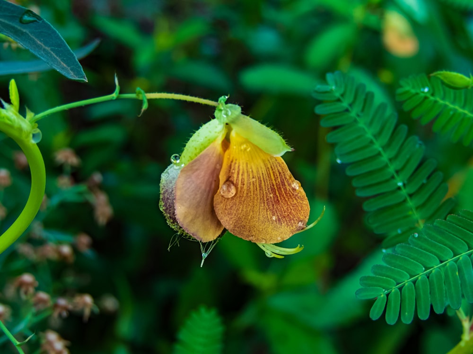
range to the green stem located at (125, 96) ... 10.5 centimetres
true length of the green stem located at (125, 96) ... 2.6 centimetres
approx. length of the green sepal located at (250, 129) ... 1.1 centimetres
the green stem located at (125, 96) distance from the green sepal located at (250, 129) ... 1.9 centimetres
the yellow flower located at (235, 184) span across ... 2.0 centimetres
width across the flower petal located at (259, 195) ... 1.2 centimetres
